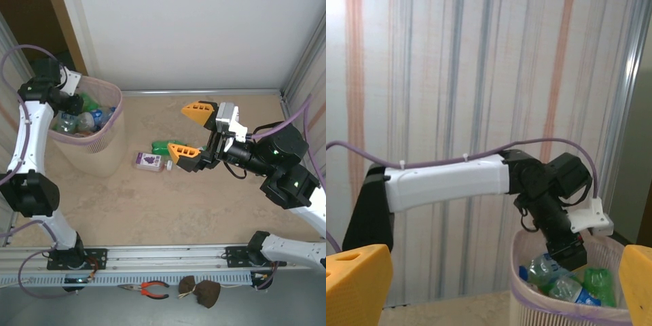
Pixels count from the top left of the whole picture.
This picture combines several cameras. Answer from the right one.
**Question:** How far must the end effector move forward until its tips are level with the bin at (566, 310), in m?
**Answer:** 0.184 m

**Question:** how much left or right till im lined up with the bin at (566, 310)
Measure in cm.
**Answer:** right by 9.0 cm

